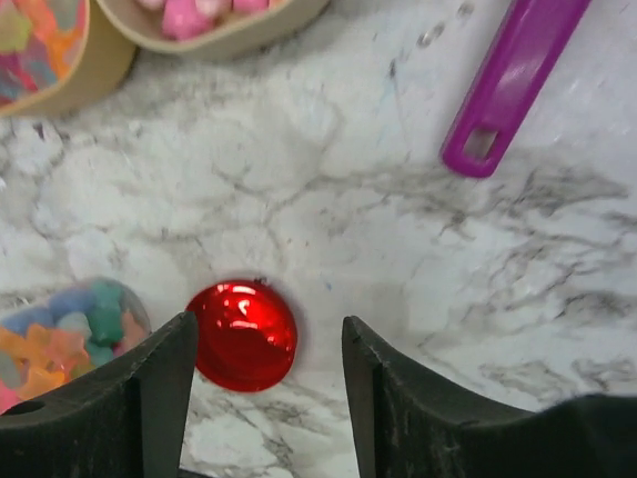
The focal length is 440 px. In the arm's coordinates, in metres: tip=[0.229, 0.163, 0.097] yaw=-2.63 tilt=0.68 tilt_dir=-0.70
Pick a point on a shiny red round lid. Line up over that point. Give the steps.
Shiny red round lid: at (245, 321)
Spot straight below the gripper: (318, 271)
Gap right in the picture ≈ -0.042 m
Gap up in the picture ≈ -0.032 m
Picture right, in the arm's axes = (cos(yaw), sin(yaw)) = (cos(-2.63), sin(-2.63)) = (-0.872, -0.490)
Picture up, in the arm's axes = (-sin(yaw), cos(yaw)) = (0.490, -0.872)
Move = gap right × picture right + gap up × picture up = -0.042 × (-0.872, -0.490) + (-0.032) × (0.490, -0.872) = (0.021, 0.048) m
Goal = tip + move = (0.229, 0.163) + (0.021, 0.048) = (0.250, 0.211) m
Length of the move = √(0.021² + 0.048²) = 0.052 m
Lined up before moving (within 0.02 m)? 0.052 ≥ 0.02, so no
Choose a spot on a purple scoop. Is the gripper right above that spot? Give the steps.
Purple scoop: at (537, 28)
Spot straight below the gripper: (318, 271)
Gap right in the picture ≈ 0.083 m
Gap up in the picture ≈ 0.097 m
Picture right, in the arm's axes = (cos(yaw), sin(yaw)) = (cos(-2.63), sin(-2.63)) = (-0.872, -0.490)
Picture up, in the arm's axes = (-sin(yaw), cos(yaw)) = (0.490, -0.872)
Move = gap right × picture right + gap up × picture up = 0.083 × (-0.872, -0.490) + 0.097 × (0.490, -0.872) = (-0.025, -0.125) m
Goal = tip + move = (0.229, 0.163) + (-0.025, -0.125) = (0.204, 0.038) m
Length of the move = √((-0.025)² + (-0.125)²) = 0.127 m
Lined up (within 0.02 m)? 0.127 ≥ 0.02, so no
